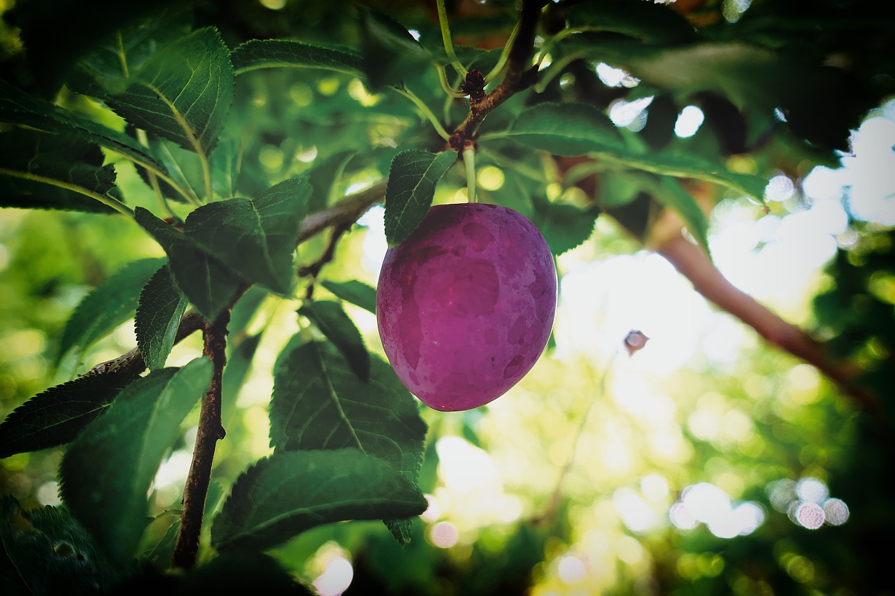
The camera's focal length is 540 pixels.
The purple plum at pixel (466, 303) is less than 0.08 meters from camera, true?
no

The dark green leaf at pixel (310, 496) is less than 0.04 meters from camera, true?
no

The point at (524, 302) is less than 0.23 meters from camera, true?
yes

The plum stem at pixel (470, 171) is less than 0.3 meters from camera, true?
yes

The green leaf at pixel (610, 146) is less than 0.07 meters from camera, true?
no

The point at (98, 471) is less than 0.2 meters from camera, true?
yes

